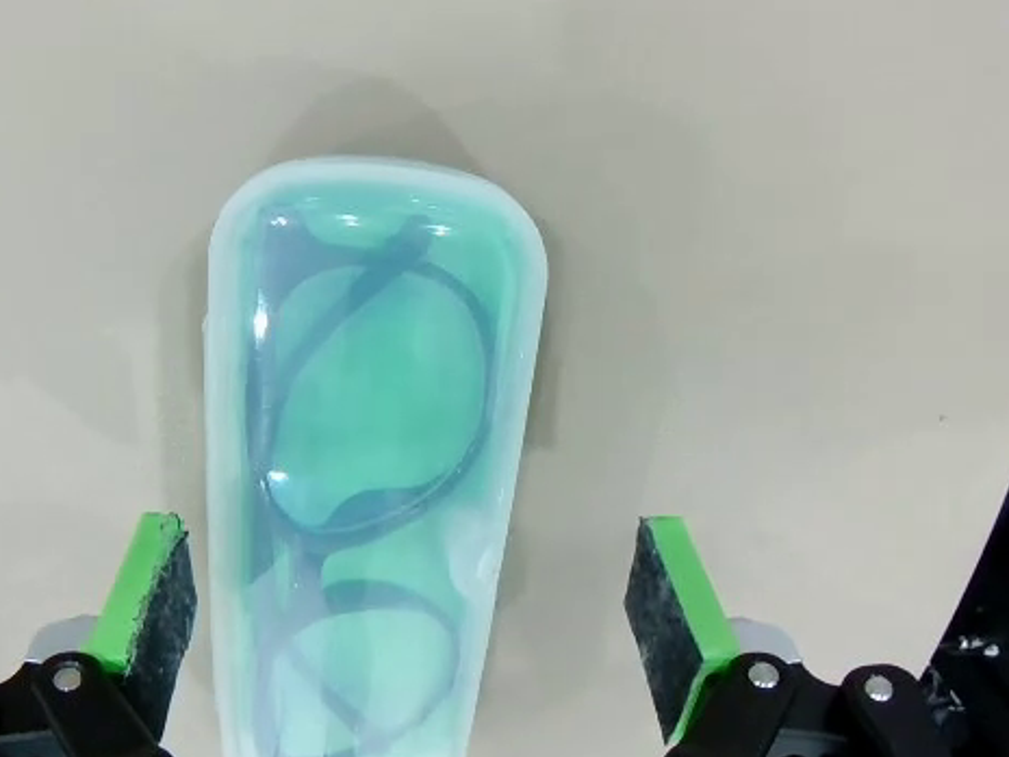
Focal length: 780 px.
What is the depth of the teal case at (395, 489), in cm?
16.9
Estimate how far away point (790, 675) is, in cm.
9.2
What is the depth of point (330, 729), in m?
0.178
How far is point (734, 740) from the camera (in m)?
0.081
